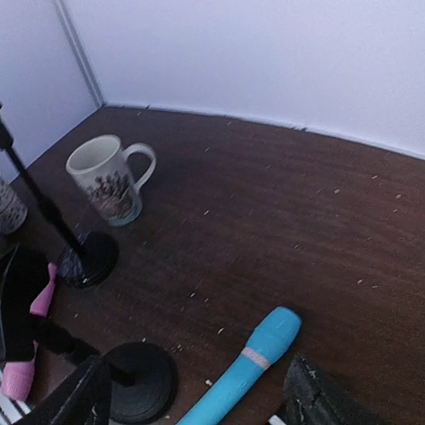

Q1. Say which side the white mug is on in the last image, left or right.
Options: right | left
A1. left

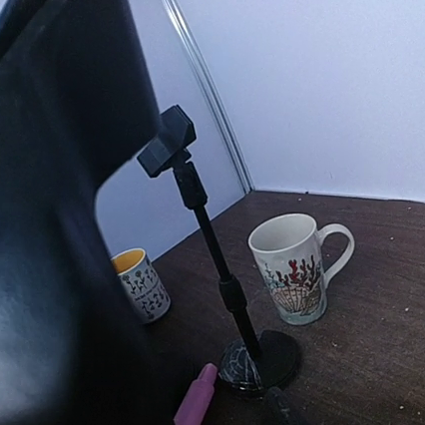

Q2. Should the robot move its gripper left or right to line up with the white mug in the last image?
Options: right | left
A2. right

